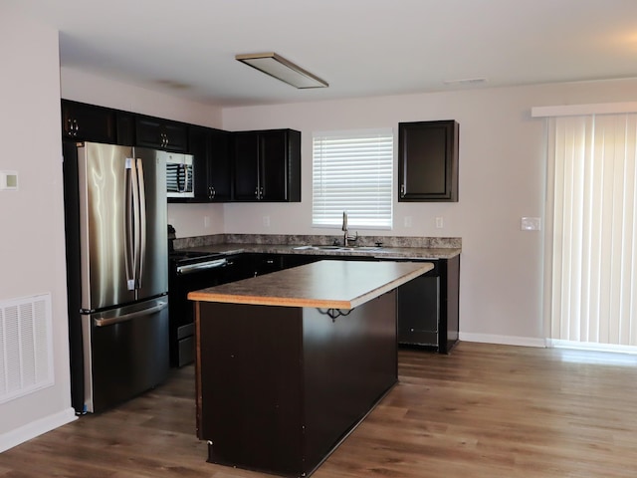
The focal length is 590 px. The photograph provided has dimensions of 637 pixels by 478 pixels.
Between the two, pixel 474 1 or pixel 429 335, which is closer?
pixel 474 1

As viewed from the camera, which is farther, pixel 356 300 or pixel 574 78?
pixel 574 78

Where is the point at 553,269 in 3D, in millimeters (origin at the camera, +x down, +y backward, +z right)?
(279, -5438, 2160)

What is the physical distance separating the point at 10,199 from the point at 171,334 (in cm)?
189

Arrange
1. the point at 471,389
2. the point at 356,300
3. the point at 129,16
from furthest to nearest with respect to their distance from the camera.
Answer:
the point at 471,389 > the point at 129,16 > the point at 356,300

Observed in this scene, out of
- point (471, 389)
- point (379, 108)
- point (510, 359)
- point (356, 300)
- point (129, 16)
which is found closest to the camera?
point (356, 300)

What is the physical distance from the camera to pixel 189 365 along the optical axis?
5.07m

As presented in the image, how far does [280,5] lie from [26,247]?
203cm

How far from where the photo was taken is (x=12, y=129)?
3.40m

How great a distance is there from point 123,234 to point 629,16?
11.2 ft

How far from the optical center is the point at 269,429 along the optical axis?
2.98 m

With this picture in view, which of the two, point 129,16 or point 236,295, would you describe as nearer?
point 236,295

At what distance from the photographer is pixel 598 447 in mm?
3270

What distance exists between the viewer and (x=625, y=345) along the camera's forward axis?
207 inches

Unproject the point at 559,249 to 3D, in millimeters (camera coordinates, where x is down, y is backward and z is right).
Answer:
(95, -5410, 2203)

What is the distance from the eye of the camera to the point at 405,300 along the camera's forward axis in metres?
5.45

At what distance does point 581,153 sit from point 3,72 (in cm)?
457

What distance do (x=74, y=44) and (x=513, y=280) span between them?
4.22 meters

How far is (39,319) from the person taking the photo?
11.7ft

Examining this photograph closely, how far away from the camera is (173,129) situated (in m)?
5.34

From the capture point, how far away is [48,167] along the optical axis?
142 inches

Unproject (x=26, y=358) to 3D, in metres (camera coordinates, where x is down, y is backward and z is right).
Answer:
(0.70, -3.48, -1.72)

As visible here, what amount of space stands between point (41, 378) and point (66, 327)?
0.34 meters
